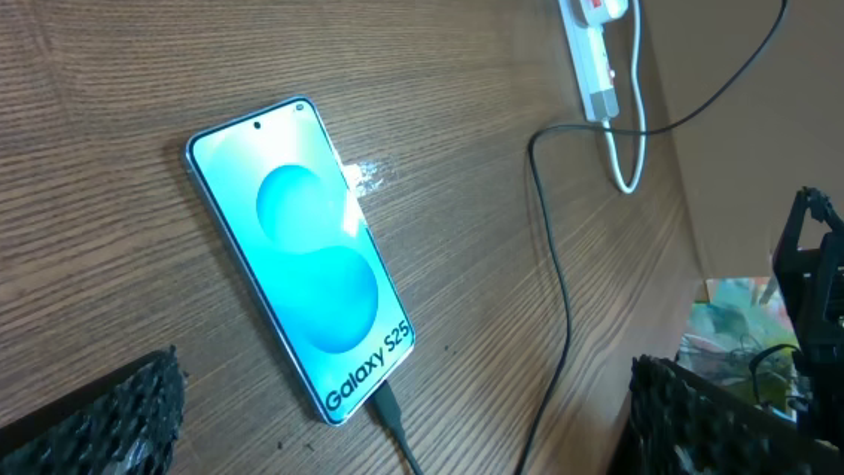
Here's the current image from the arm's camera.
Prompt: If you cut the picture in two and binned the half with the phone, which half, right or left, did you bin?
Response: left

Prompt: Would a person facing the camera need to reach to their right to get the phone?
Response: yes

